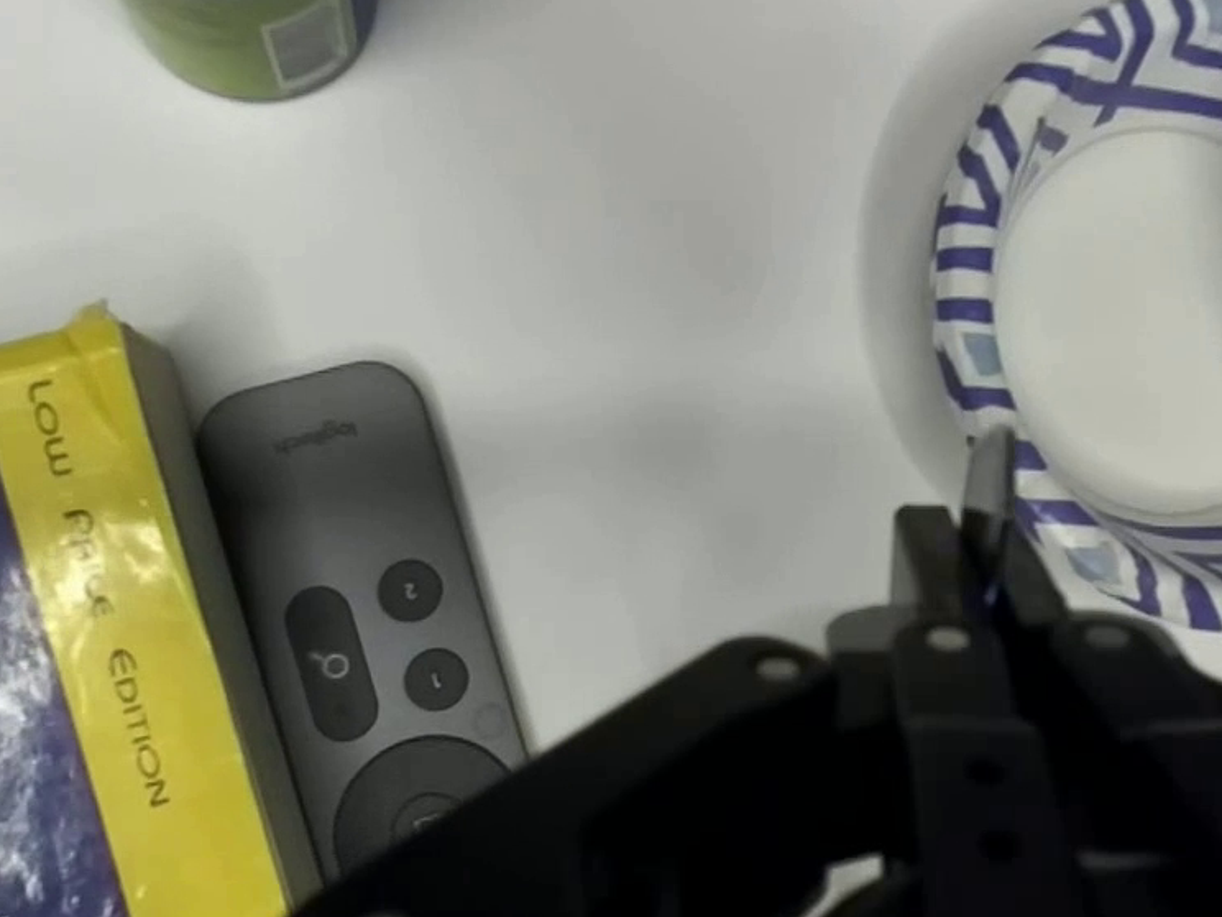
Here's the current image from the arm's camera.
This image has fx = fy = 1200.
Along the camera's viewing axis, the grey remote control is 25.4 cm out.
